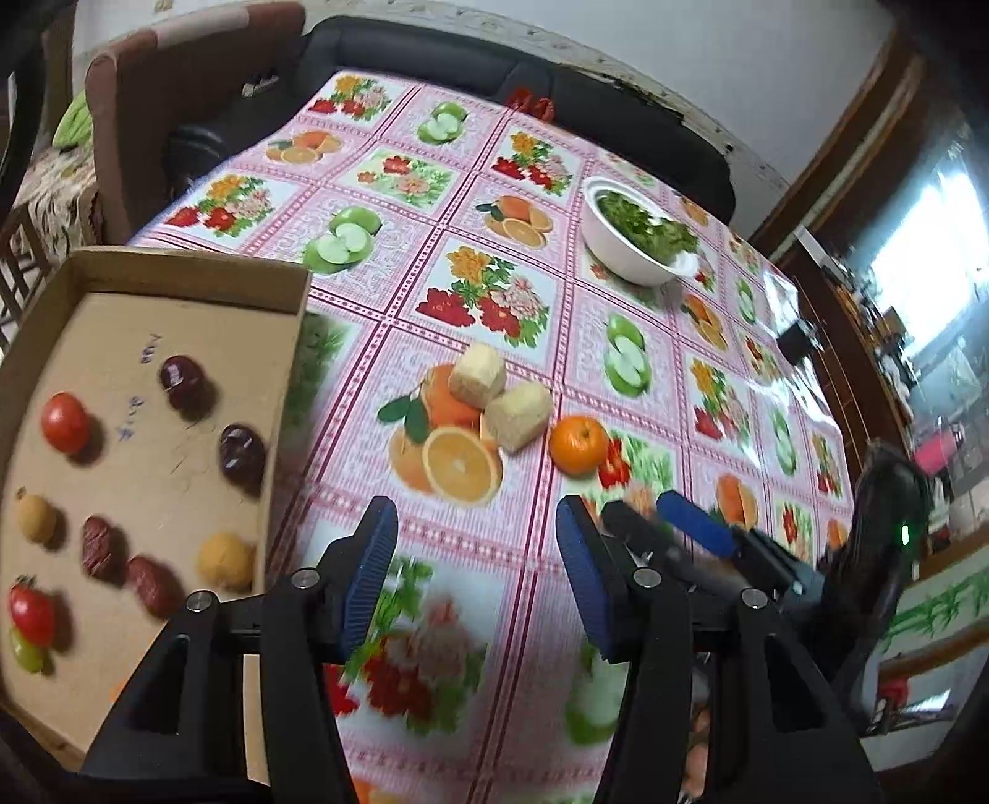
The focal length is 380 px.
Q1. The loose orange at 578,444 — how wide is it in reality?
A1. 38 mm

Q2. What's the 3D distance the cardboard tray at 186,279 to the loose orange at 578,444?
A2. 262 mm

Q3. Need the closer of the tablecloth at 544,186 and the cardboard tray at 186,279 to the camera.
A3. the cardboard tray

